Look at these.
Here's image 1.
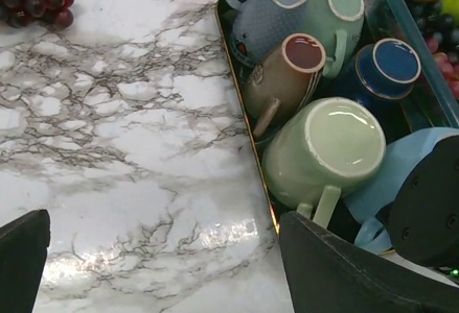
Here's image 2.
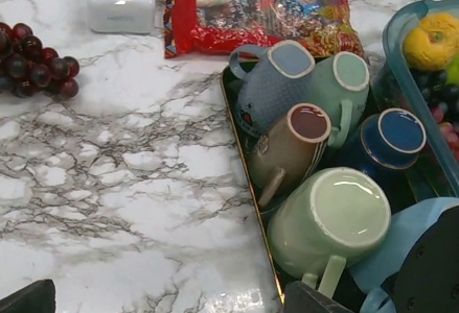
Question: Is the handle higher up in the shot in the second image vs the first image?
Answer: No

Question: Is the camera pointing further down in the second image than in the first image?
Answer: No

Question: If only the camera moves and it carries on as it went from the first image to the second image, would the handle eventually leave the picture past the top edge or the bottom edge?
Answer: The bottom edge

